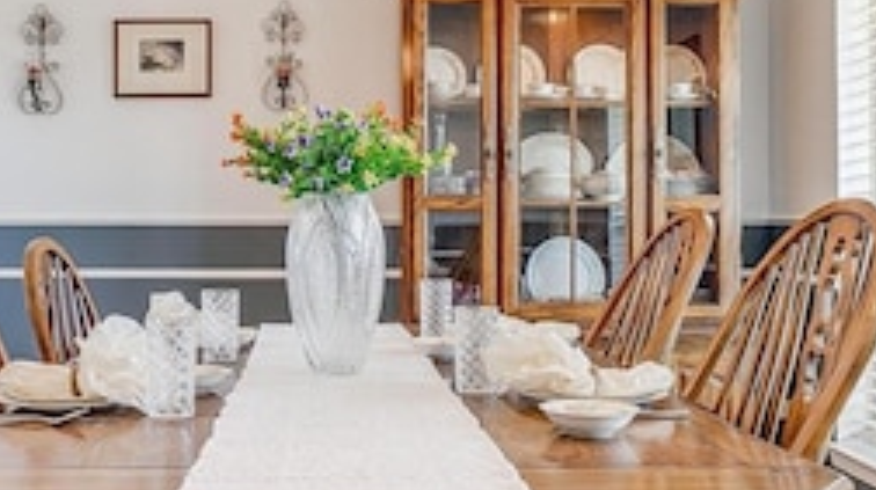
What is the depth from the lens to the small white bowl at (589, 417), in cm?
141.8
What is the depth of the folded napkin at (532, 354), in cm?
166.5
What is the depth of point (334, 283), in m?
1.805
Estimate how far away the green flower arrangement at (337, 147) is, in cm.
173.3
